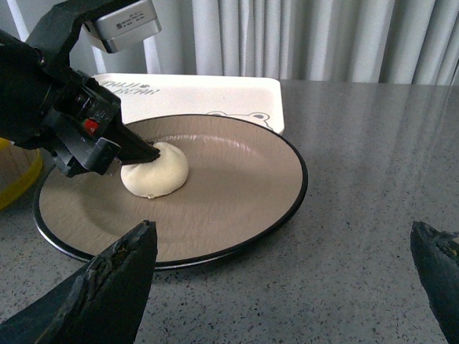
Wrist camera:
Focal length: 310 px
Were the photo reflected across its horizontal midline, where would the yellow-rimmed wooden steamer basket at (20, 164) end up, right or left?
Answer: Left.
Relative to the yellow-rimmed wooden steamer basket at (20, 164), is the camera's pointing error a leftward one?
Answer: No.
